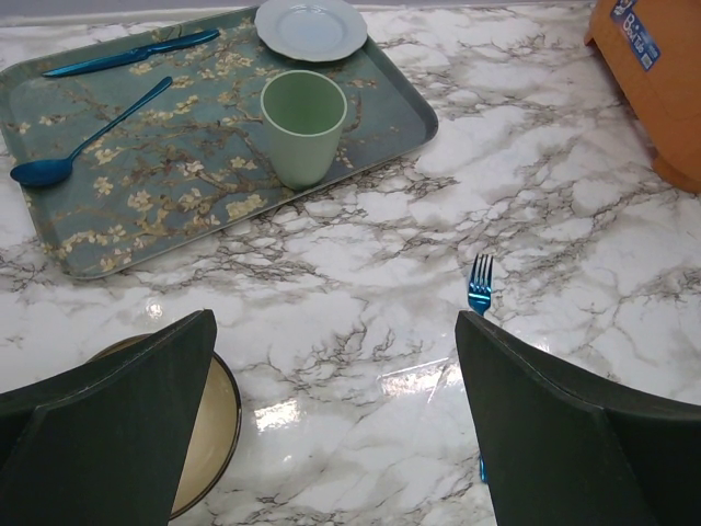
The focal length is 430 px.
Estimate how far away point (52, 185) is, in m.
0.437
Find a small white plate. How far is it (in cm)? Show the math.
Pixel: (305, 30)
Edges: (257, 31), (366, 31)
Apparent size = 366 - 257 = 109 px
Real size ~ 14.4 cm
Depth = focal length * real size / apparent size = 430 * 14.4 / 109 = 56.8 cm
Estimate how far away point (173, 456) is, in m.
0.116
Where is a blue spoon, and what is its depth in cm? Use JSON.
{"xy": [35, 174], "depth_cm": 41.9}
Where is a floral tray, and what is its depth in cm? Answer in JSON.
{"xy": [183, 170], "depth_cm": 46.5}
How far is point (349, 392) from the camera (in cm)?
38.4
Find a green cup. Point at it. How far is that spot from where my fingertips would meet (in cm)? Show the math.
Where the fingertips would meet: at (335, 322), depth ~ 14.9 cm
Green cup: at (302, 103), depth ~ 42.1 cm
Forward = object depth - fingertip depth = 42.1 - 14.9 = 27.2 cm
Right of the fingertips ~ -4.3 cm
Down from the fingertips ~ -18.1 cm
Straight-line distance = sqrt(forward**2 + right**2 + down**2) = sqrt(27.2**2 + (-4.3)**2 + (-18.1)**2) = 33.0 cm
